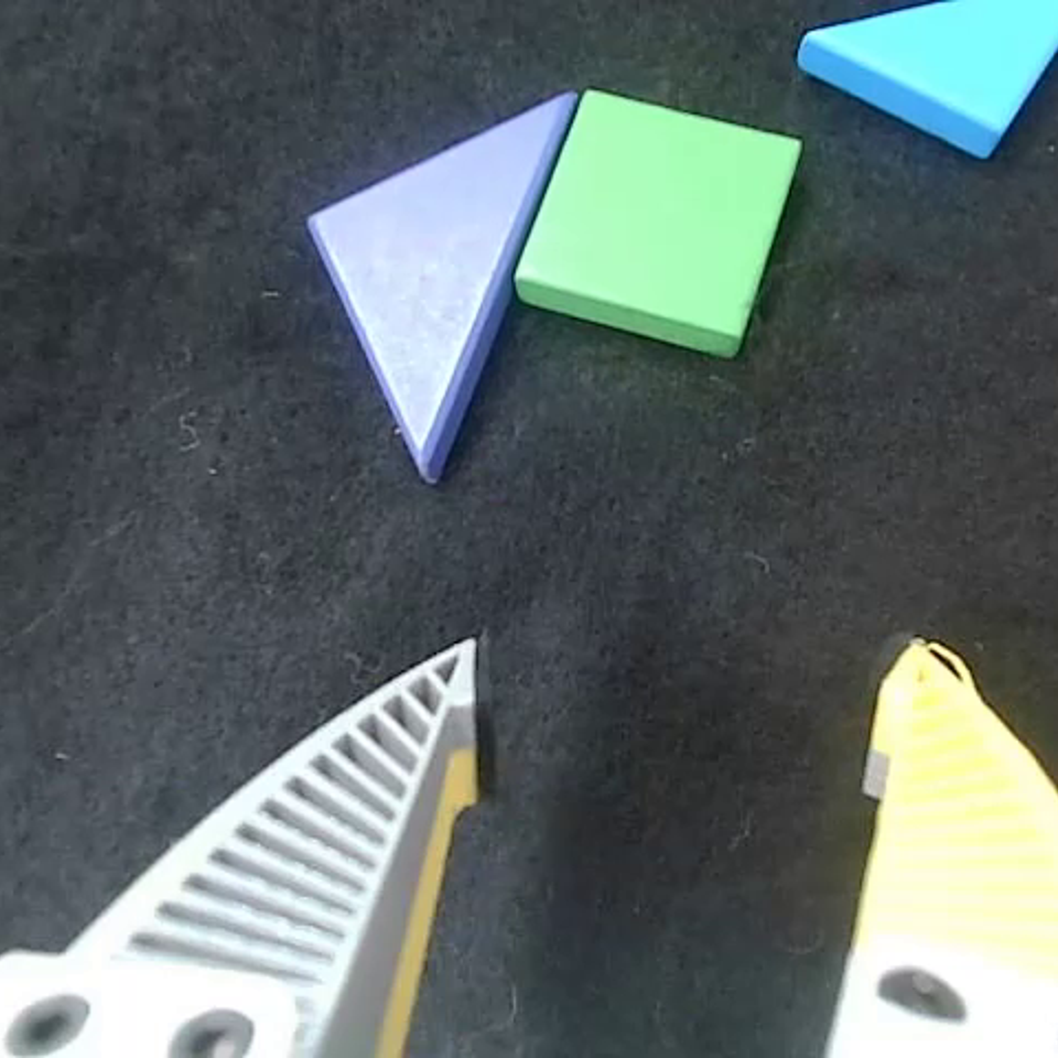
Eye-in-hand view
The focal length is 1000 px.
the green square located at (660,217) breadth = 4 centimeters
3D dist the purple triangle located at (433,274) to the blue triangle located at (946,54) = 9 centimeters
